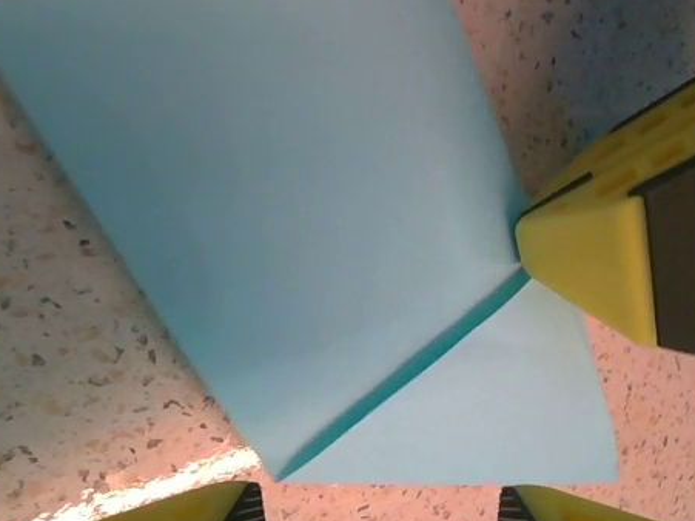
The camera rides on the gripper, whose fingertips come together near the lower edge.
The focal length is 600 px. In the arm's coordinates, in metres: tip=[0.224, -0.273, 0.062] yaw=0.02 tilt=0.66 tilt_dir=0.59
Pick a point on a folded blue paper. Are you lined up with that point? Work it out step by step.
Folded blue paper: pixel (267, 201)
Where the gripper would land if lowered straight down: (257, 416)
Error right in the image ≈ 0.003 m
Error up in the image ≈ 0.048 m
Image right, in the arm's axes = (cos(yaw), sin(yaw)) = (cos(0.02), sin(0.02)) = (1.000, 0.020)
Image up, in the arm's axes = (-sin(yaw), cos(yaw)) = (-0.020, 1.000)
Move = error right * image right + error up * image up = 0.003 * (1.000, 0.020) + 0.048 * (-0.020, 1.000) = (0.002, 0.048) m
New position = tip + move = (0.224, -0.273) + (0.002, 0.048) = (0.226, -0.225) m
Length of the move = sqrt(0.002^2 + 0.048^2) = 0.048 m
Lined up (within 0.02 m)? 0.048 >= 0.02, so no
